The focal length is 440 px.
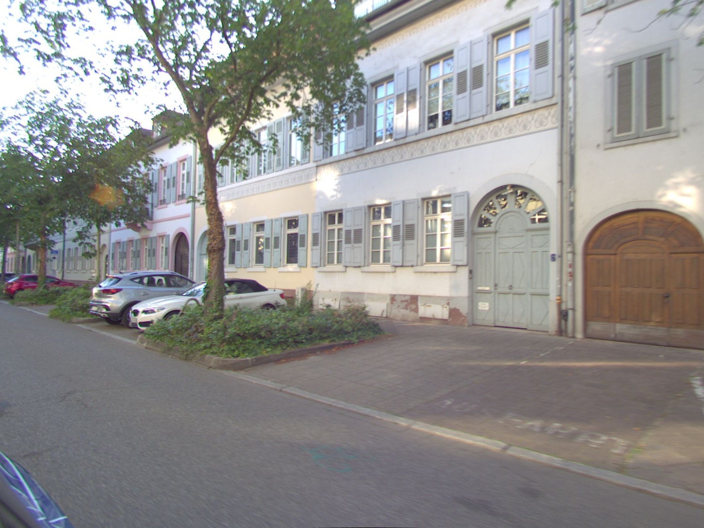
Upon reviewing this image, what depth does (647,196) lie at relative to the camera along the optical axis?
8.77 m

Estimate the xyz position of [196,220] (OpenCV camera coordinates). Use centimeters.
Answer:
(-815, -222, 2350)

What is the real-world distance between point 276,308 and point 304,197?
18.8 feet

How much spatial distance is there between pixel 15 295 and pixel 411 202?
24.9 meters

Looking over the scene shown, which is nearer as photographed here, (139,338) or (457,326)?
(139,338)

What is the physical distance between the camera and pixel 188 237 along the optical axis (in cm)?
2401

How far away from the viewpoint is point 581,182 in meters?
9.70

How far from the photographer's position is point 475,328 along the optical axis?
11082mm

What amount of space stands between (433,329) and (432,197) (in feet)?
13.0

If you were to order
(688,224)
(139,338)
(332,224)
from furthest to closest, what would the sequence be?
(332,224)
(139,338)
(688,224)

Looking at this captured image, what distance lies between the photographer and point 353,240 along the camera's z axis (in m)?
14.7

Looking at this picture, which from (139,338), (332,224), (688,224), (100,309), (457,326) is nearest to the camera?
(688,224)

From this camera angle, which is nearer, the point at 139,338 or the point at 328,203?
the point at 139,338

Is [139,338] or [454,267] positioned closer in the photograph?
[139,338]

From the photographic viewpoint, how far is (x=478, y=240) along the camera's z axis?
11.8 meters

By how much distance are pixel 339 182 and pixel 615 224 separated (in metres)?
8.98

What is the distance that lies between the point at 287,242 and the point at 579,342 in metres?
12.0

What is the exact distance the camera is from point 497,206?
446 inches

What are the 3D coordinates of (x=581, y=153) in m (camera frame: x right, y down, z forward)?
(5.20, -2.43, 9.73)

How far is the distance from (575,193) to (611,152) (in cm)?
108

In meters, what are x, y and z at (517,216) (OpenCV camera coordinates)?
(4.23, -1.18, 11.05)

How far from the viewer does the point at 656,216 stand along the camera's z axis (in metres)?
8.79

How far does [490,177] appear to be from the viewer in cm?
1128
